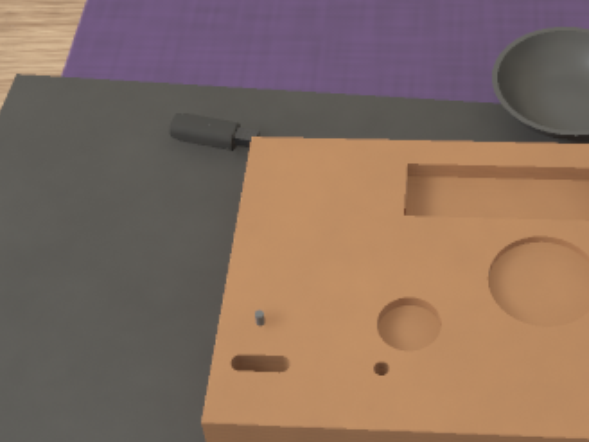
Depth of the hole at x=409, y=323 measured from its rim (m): 0.006 meters
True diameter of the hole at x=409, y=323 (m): 0.029 meters
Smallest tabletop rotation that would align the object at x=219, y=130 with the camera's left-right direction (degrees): 18 degrees
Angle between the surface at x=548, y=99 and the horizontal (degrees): 0 degrees
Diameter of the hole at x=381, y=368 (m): 0.007 meters
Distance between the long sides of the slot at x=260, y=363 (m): 0.009 meters
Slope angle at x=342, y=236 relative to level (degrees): 0 degrees
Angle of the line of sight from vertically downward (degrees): 40 degrees
